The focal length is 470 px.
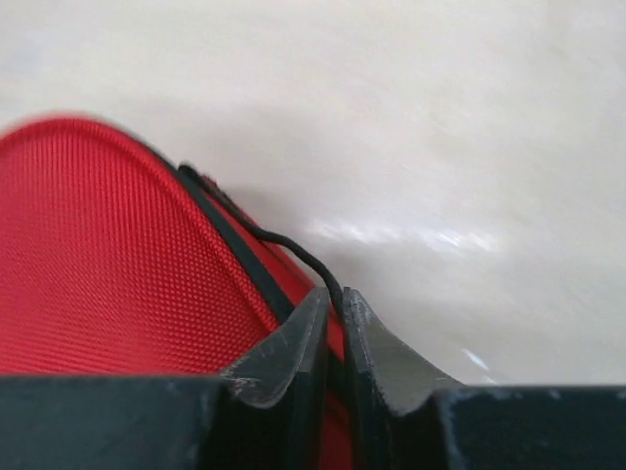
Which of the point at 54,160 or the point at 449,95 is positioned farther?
the point at 449,95

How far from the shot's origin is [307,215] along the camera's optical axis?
23.8 cm

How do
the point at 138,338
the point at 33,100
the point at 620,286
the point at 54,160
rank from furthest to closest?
the point at 33,100 → the point at 620,286 → the point at 54,160 → the point at 138,338

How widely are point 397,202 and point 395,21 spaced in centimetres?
9.5

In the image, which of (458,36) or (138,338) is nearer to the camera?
(138,338)

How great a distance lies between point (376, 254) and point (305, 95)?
90 millimetres

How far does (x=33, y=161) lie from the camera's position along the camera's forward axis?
187 mm

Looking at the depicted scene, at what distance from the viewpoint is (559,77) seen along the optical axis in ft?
0.762

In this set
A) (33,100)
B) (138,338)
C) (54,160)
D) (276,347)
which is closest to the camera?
(276,347)

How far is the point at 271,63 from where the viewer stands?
0.244 m

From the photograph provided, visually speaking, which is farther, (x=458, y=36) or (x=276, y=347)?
(x=458, y=36)

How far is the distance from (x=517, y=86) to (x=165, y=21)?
0.187 meters

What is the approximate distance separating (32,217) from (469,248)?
0.193 meters

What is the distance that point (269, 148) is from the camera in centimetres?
24.1

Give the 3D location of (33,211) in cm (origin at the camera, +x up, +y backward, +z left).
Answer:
(0.9, -18.1, 10.7)

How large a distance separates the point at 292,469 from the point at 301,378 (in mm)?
16

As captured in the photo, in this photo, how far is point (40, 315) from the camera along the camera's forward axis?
6.71 inches

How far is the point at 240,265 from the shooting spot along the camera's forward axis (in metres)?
0.153

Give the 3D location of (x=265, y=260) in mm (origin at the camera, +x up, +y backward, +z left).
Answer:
(-9, -160, 16)

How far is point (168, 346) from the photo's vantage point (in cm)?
15.0

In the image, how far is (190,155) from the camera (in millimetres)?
244

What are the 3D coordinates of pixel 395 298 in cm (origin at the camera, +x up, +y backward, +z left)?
(-3.2, -23.2, -4.1)

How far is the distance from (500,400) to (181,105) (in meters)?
0.243
